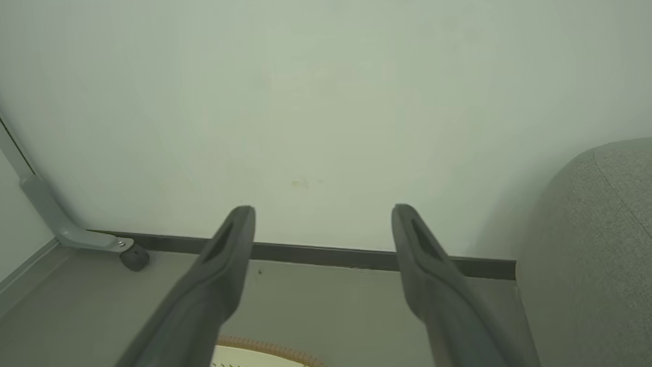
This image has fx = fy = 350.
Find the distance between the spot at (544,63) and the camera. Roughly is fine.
Around 43 centimeters.
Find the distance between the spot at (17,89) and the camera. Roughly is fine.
Around 68 centimeters.
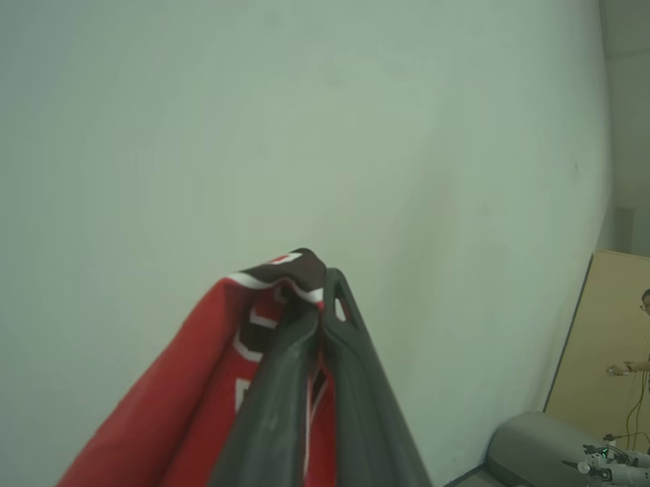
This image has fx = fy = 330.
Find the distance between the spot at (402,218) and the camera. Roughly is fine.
Around 72 centimeters.
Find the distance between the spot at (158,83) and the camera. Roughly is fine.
Around 38 centimeters.
